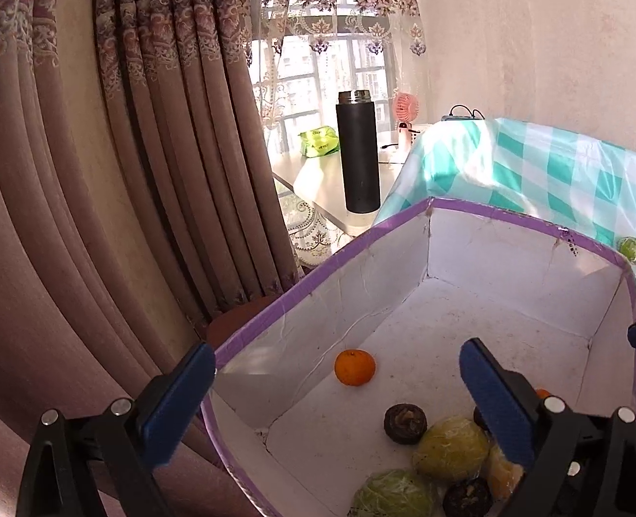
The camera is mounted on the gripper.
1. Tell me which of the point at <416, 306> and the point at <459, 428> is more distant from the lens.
The point at <416, 306>
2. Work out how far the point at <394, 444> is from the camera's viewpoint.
21.5cm
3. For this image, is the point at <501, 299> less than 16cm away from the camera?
No
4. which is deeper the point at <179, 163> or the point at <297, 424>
The point at <179, 163>
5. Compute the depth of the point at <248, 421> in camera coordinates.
22.6cm
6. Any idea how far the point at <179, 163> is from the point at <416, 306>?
59.6cm
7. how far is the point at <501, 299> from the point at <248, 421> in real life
30.7cm
